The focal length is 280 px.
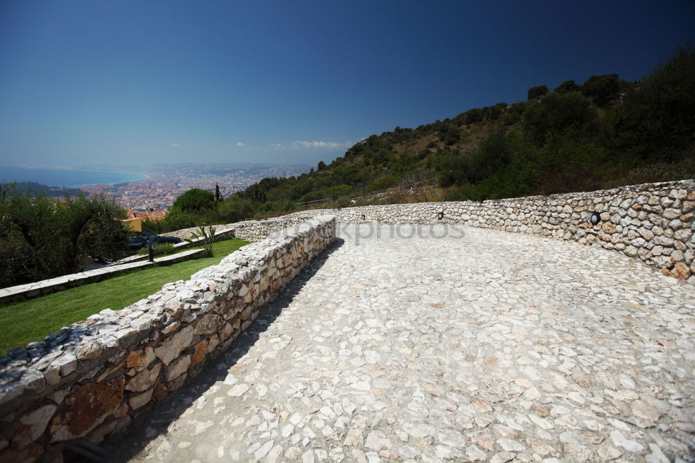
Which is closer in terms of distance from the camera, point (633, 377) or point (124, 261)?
point (633, 377)

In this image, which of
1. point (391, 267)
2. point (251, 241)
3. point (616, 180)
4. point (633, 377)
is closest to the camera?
point (633, 377)

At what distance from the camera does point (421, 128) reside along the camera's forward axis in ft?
184

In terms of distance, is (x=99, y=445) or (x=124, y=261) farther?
(x=124, y=261)

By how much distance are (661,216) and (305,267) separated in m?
8.31

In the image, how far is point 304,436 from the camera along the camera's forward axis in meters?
2.46

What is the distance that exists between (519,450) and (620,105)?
13837 millimetres

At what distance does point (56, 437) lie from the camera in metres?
2.00

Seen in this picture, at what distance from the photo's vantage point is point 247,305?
14.3ft

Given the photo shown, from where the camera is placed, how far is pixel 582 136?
1240 cm

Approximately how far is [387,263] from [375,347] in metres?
3.77

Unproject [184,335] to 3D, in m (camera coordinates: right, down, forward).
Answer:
(-1.83, 1.17, 3.10)

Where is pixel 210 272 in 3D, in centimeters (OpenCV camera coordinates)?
(-209, 63, 423)

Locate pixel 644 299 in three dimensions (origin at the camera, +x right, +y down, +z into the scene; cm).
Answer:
(507, 116, 473)

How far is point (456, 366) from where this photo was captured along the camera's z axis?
129 inches

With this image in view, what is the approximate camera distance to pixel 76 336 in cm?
246

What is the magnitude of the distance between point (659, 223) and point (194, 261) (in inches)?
541

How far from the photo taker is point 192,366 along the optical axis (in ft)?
10.5

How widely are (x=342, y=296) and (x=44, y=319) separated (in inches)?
197

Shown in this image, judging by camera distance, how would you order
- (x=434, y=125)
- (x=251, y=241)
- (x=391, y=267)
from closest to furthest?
1. (x=391, y=267)
2. (x=251, y=241)
3. (x=434, y=125)

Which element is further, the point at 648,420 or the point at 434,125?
the point at 434,125

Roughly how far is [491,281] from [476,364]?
2.88 meters

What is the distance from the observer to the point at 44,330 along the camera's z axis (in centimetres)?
408
